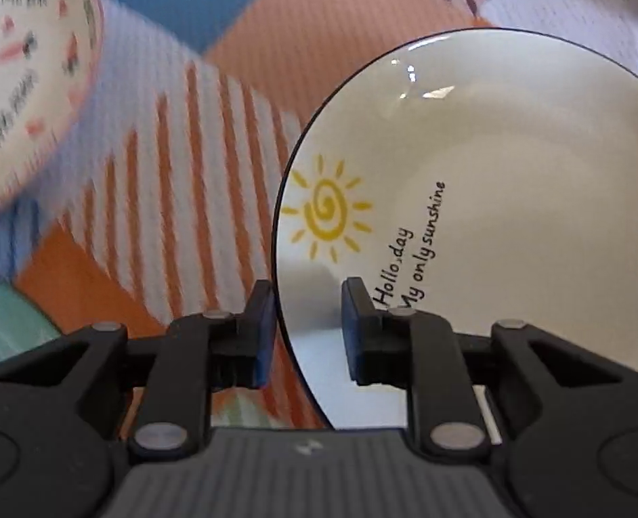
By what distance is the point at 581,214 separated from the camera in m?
0.181

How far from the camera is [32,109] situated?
0.248 m

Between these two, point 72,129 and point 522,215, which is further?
point 72,129

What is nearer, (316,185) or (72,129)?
(316,185)

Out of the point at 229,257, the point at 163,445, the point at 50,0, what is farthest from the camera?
the point at 50,0

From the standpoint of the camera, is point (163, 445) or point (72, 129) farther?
point (72, 129)

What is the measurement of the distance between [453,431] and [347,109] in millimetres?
132

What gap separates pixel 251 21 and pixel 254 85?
4.6cm

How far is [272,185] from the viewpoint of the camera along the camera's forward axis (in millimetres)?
239

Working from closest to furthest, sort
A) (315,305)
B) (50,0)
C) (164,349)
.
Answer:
(164,349) < (315,305) < (50,0)

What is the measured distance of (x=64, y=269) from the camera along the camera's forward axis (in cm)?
23.0

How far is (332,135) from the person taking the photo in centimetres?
17.1

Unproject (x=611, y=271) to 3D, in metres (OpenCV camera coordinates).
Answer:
(0.116, 0.009, 0.178)

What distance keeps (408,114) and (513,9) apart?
0.515ft

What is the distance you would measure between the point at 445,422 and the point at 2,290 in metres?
0.202

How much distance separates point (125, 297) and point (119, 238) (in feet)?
0.099

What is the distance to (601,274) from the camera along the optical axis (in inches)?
6.99

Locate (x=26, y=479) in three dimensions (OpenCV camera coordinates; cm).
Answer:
(-3.5, 2.9, 5.0)

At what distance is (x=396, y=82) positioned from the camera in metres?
0.179

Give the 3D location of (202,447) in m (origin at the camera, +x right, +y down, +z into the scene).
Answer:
(-0.015, 0.026, 0.065)

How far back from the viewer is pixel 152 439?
65mm

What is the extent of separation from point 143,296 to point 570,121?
0.202m

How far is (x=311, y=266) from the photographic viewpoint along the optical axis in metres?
0.159
